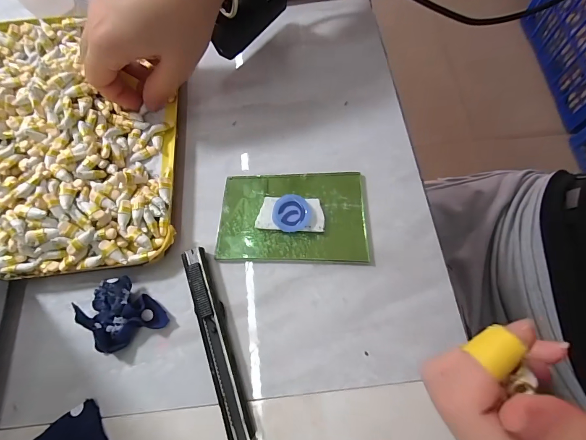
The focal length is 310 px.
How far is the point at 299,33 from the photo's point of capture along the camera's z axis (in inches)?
11.49

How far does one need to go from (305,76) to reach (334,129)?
2.38 inches

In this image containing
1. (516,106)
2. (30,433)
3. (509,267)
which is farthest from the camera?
(516,106)

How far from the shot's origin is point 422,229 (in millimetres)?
223

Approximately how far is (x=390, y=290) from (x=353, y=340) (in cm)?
4.1

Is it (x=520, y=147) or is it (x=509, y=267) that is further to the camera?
(x=520, y=147)

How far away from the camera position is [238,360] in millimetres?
196

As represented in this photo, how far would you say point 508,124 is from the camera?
1.075 metres

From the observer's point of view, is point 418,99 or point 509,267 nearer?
point 509,267

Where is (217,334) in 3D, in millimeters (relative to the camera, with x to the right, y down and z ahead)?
(-47, 72, 195)

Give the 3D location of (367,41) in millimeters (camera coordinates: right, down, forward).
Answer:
(69, -165, 288)

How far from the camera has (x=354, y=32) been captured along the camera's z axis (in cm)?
29.2

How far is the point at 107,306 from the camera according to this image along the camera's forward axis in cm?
19.6

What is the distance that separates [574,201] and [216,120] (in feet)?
1.216

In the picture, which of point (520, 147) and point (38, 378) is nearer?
point (38, 378)

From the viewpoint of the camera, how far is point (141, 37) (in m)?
0.195

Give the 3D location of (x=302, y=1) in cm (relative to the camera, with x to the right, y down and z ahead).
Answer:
(0.9, -21.4, 30.6)

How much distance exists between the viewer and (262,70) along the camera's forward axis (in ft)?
0.916

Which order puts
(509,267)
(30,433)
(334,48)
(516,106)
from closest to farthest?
(30,433) → (334,48) → (509,267) → (516,106)

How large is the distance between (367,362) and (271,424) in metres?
0.067

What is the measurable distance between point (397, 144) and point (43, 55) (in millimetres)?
323

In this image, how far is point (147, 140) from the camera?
247 mm

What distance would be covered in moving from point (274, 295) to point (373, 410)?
0.089 metres
